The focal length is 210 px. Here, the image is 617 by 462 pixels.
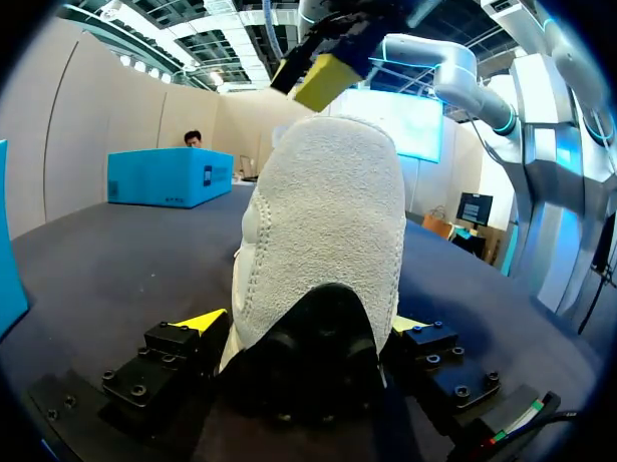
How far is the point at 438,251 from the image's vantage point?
371 mm

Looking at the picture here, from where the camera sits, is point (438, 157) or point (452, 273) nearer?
point (452, 273)

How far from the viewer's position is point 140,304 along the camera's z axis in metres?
0.120

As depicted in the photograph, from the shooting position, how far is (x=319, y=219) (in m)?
0.078

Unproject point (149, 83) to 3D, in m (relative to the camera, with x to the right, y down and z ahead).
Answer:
(-1.668, -1.590, 1.356)

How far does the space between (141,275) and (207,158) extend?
1.359ft

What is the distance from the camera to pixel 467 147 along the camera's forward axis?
6.764 ft

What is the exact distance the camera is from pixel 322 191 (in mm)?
79

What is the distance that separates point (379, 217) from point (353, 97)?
225.0cm

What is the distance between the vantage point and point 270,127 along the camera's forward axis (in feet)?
7.484

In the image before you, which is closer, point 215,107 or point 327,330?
point 327,330

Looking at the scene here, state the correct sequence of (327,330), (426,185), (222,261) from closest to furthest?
(327,330), (222,261), (426,185)

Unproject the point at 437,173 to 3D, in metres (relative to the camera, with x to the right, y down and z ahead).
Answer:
(1.479, -0.654, 2.039)

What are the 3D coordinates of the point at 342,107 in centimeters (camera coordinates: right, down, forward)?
(36.0, -127.5, 191.4)

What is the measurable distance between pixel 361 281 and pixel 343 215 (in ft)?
0.082

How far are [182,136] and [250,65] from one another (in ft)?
9.133

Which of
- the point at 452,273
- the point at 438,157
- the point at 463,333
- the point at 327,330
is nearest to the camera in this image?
the point at 327,330

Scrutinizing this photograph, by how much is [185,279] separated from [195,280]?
1.0 cm

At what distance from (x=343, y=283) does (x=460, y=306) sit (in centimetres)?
19.9

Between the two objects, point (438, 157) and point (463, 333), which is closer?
point (463, 333)

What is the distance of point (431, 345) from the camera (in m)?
0.063

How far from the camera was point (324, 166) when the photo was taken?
8.0 cm

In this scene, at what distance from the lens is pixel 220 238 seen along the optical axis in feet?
0.947
